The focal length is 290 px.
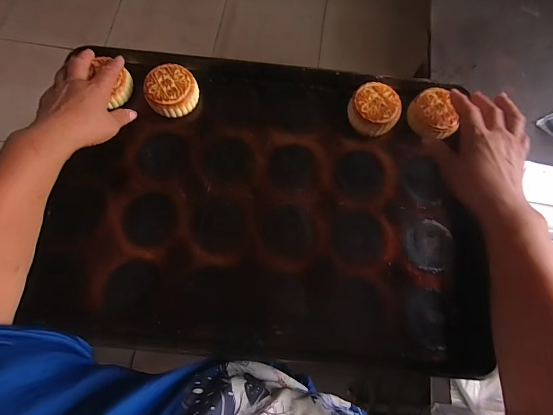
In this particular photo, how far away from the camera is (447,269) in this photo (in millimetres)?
384

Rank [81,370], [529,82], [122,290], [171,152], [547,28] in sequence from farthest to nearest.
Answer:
[547,28], [529,82], [171,152], [122,290], [81,370]

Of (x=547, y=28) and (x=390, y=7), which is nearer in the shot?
(x=547, y=28)

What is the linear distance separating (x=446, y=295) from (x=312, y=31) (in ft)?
6.017

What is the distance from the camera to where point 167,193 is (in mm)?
409

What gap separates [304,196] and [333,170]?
0.057 metres

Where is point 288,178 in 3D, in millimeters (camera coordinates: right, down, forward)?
(17, -40, 414)

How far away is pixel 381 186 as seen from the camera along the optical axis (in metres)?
0.412

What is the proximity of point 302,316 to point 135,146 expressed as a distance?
0.332 meters

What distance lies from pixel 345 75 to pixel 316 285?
30.9 centimetres

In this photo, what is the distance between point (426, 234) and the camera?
400mm

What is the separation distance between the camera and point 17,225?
280mm

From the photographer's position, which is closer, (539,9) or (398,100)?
(398,100)

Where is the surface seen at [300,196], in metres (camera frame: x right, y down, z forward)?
(0.034, -0.016, 0.409)

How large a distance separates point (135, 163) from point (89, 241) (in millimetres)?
122

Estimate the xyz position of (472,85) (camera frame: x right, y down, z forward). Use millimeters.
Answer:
(552, -343, 821)

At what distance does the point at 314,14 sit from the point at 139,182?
1.858 metres

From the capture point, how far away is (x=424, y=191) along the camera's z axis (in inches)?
16.31

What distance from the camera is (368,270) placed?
0.384 metres

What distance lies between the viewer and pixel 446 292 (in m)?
0.376

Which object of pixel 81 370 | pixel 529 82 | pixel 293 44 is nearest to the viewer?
pixel 81 370

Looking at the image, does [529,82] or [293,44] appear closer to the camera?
[529,82]

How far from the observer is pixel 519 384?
272mm
